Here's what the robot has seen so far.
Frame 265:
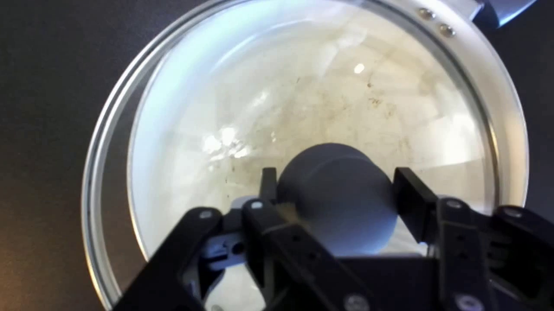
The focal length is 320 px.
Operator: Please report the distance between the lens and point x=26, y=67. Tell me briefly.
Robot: 26.3 centimetres, roughly.
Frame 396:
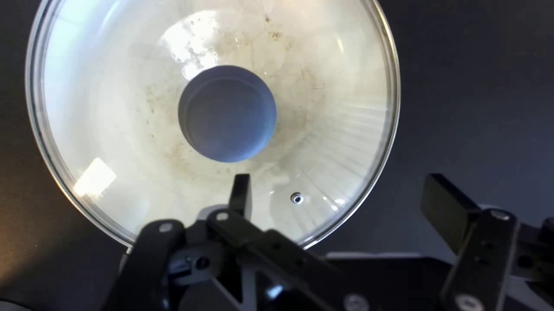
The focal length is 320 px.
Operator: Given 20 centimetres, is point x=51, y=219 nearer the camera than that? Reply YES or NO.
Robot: NO
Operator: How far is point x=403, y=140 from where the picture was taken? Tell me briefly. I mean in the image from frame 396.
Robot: The depth is 34.5 centimetres.
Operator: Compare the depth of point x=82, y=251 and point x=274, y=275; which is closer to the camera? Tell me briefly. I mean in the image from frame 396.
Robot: That's point x=274, y=275.
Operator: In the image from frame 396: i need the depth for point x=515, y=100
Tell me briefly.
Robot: Roughly 35.0 centimetres.
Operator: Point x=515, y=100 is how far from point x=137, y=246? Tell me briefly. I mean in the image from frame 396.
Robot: Straight line: 40.5 centimetres.
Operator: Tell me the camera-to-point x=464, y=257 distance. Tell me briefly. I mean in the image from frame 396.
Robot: That's 8.8 centimetres.
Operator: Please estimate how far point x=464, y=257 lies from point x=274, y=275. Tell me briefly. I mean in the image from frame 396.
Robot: ~5.3 centimetres
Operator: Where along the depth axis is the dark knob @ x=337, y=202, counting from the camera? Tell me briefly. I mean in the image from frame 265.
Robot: It's roughly 16.0 centimetres from the lens.
